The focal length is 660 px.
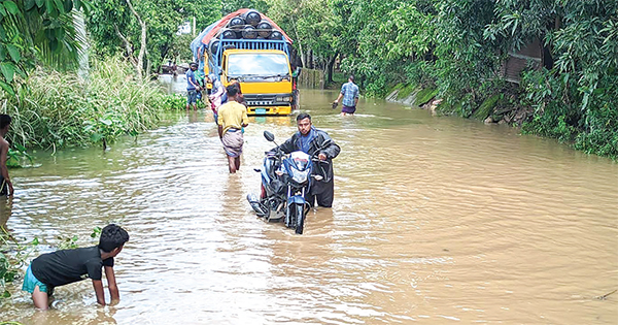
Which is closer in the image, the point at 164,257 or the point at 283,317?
the point at 283,317

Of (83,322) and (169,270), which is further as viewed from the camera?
(169,270)

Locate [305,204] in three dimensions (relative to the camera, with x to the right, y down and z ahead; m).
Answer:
(-0.04, 0.48, 7.49)

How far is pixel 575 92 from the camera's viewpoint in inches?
556

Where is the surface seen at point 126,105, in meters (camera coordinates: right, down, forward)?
(-4.23, -1.31, 15.35)

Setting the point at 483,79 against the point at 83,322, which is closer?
the point at 83,322

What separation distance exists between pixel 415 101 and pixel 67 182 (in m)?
20.1

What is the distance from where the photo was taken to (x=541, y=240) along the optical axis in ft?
23.6

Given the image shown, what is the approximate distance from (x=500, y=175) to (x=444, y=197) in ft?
7.12

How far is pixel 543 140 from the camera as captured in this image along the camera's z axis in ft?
51.0

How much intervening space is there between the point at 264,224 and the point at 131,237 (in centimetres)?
154

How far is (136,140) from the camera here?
576 inches

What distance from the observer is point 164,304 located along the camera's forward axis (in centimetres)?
533

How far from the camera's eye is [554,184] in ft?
33.9

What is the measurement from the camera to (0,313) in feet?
16.6

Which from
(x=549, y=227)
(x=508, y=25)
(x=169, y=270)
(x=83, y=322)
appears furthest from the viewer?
(x=508, y=25)

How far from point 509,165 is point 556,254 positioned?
5528 mm

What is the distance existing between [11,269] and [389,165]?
7.43m

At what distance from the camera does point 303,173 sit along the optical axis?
743 centimetres

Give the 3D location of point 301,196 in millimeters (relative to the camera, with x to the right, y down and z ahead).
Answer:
(-87, 383, 7465)

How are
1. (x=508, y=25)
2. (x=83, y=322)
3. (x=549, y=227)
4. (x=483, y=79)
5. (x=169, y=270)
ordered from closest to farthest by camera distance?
(x=83, y=322) → (x=169, y=270) → (x=549, y=227) → (x=508, y=25) → (x=483, y=79)

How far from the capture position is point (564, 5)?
12703 millimetres

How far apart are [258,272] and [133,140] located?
9335 millimetres
